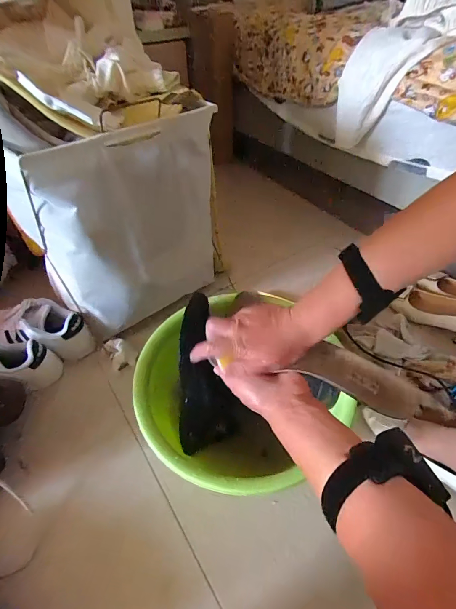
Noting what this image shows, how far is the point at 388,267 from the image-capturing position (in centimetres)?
34.2

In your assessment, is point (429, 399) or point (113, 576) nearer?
point (113, 576)

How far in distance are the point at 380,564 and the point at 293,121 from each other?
1.191 meters

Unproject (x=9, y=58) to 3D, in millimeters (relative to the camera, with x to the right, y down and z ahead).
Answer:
(-361, -406, 538)

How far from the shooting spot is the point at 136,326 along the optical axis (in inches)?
31.07

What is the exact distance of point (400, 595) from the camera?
0.665 feet

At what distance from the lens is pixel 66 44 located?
600mm

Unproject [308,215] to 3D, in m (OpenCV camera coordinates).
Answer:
(0.305, -0.336, 1.237)

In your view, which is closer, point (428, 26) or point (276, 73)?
point (428, 26)

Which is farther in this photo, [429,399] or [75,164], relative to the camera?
[429,399]

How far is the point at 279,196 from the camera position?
4.240 feet

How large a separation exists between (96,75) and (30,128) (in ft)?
0.614

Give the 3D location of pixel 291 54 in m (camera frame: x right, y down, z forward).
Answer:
(0.195, -0.767, 1.002)

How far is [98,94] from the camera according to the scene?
60.1 centimetres

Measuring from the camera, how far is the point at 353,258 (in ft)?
1.221

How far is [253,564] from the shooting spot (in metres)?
0.490

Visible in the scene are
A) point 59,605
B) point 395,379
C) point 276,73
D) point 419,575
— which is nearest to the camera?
point 419,575

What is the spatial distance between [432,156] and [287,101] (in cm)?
52.0

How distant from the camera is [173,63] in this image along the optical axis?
1431 mm

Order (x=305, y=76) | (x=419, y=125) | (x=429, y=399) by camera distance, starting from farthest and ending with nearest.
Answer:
(x=305, y=76)
(x=419, y=125)
(x=429, y=399)

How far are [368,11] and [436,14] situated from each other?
1.249 feet

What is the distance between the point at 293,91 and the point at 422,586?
3.929ft

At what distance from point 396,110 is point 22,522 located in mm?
1123
